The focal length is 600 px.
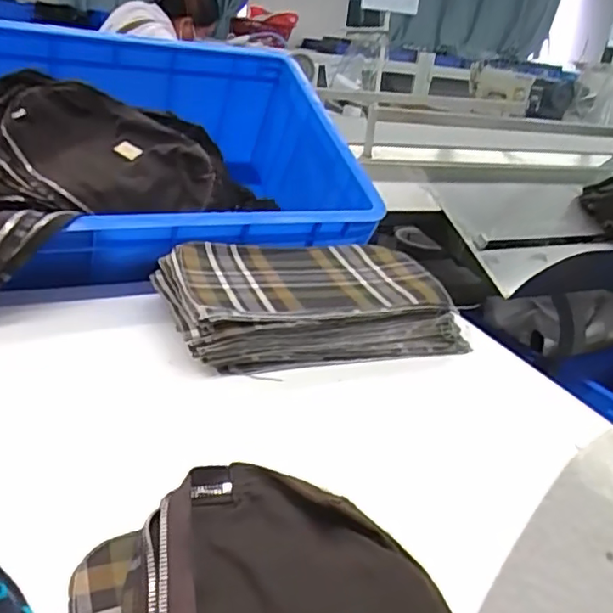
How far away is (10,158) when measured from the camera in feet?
2.10

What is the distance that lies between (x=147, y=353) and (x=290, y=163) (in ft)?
1.55

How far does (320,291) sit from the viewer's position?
22.56 inches

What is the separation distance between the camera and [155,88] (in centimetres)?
86.2

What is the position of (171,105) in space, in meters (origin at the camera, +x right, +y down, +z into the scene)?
(-0.201, -0.300, 0.893)

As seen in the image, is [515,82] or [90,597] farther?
[515,82]

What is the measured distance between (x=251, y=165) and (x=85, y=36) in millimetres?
333

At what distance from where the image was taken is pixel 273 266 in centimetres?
61.1

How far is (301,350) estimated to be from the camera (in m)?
0.52

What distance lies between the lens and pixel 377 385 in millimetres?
531

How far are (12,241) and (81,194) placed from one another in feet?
0.51

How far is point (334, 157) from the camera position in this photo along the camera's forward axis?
31.08 inches

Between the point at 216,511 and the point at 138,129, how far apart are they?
50.7 cm

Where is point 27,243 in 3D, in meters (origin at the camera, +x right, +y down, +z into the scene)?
(-0.249, -0.056, 0.533)

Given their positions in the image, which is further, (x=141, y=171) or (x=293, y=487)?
(x=141, y=171)

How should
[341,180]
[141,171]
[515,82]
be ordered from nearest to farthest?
1. [141,171]
2. [341,180]
3. [515,82]

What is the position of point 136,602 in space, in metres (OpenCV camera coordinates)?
(-0.084, 0.147, 0.296)

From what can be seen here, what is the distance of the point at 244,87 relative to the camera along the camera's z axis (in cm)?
90.1

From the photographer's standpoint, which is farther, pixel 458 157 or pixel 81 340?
pixel 458 157

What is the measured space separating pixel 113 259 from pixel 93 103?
23.3 cm

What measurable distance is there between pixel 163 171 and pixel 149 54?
22.7cm

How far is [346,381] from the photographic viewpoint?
1.708 feet

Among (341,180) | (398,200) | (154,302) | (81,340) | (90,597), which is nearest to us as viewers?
(90,597)
